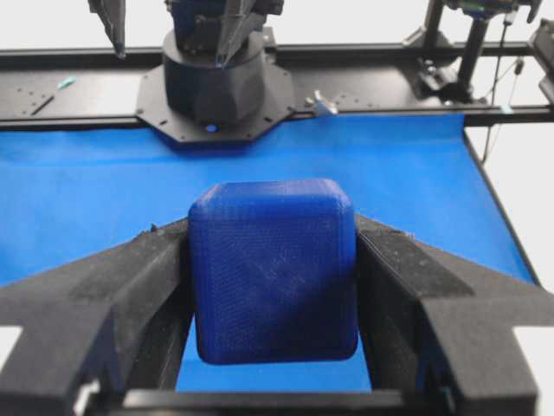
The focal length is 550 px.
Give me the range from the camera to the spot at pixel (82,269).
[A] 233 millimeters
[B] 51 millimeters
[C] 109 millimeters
C
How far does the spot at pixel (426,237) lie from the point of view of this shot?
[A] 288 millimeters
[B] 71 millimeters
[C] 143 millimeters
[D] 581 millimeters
D
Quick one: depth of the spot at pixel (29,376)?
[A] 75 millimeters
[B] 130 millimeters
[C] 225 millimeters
A
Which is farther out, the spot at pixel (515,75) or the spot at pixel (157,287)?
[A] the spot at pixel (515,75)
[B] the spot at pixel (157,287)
A
